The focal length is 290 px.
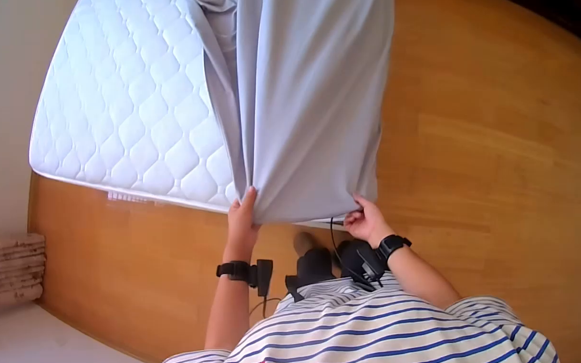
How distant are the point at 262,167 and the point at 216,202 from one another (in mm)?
304

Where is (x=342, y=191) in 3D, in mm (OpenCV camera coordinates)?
(116, 23, 648)

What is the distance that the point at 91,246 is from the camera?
1.55 meters

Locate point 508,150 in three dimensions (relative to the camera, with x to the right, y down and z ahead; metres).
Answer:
(1.177, -0.175, 1.265)

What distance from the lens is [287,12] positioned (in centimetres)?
76.6

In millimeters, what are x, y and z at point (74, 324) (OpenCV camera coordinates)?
(-1887, 1213, 1796)

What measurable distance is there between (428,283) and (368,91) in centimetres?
52.7

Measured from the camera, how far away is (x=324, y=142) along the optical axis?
671 mm

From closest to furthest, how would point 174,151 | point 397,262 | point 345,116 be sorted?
point 397,262 < point 345,116 < point 174,151

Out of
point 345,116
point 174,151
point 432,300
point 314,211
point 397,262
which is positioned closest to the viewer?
point 432,300

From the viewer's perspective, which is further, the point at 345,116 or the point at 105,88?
the point at 105,88

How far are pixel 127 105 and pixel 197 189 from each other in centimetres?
42.6

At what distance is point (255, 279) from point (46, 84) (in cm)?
135.9

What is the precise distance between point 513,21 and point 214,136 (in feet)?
5.93

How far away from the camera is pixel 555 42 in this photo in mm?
1183

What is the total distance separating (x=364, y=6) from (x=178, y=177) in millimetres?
805

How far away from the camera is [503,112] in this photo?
4.054 feet

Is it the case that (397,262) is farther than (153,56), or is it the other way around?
(153,56)

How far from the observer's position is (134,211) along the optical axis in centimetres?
148.8

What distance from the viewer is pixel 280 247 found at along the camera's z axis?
128.0 centimetres

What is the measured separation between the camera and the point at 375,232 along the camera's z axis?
0.57 m

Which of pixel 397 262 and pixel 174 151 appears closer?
pixel 397 262

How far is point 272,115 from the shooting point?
2.187 ft
